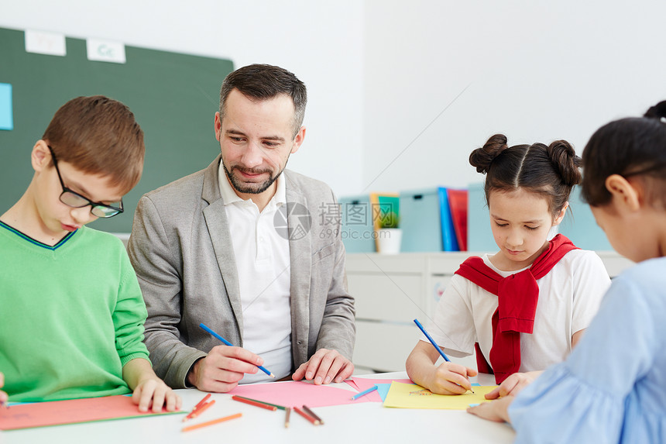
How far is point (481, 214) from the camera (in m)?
1.97
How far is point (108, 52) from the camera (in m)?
2.57
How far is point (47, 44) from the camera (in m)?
2.45
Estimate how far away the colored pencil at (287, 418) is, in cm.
85.6
